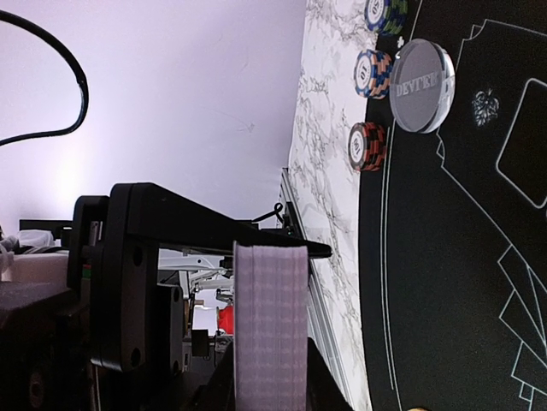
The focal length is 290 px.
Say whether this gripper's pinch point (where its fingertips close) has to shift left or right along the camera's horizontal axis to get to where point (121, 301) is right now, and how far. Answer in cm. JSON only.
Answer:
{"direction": "left", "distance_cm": 5.1}

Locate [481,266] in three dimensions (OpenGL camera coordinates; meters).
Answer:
(0.105, -0.031, -0.115)

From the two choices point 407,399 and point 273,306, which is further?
point 407,399

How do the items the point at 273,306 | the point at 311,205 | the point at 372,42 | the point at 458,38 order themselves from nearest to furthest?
the point at 273,306 → the point at 458,38 → the point at 372,42 → the point at 311,205

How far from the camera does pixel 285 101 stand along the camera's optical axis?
23.80 inches

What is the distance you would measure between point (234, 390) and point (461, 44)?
18.3 centimetres

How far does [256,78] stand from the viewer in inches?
22.43

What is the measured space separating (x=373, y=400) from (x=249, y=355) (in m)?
0.217

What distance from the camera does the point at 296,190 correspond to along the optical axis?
55.5 cm

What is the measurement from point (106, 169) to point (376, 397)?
0.742 meters

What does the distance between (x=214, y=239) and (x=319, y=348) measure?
1.154 ft

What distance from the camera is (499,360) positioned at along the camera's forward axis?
0.303 feet

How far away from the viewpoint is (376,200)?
23.4 cm

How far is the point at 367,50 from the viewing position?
19.9 centimetres

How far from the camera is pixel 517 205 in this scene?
0.095 m

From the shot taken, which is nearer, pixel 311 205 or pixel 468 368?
pixel 468 368

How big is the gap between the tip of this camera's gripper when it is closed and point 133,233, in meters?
0.062

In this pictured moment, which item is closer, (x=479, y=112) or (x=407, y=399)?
(x=479, y=112)

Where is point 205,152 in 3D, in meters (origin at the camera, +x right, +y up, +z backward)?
(-0.142, 0.118, -0.673)

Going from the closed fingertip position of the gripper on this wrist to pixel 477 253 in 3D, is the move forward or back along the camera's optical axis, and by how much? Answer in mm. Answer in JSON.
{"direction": "forward", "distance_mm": 26}

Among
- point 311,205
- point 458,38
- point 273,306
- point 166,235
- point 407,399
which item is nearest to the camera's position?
point 273,306

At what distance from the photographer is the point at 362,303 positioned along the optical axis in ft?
0.818

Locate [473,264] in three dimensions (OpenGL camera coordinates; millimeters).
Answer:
(105, -31, -121)

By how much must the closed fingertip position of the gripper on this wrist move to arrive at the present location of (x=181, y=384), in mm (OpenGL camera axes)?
(-42, -36, -27)

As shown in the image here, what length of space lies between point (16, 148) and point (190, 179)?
0.529 m

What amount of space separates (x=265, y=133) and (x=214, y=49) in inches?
8.60

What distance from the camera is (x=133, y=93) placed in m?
0.568
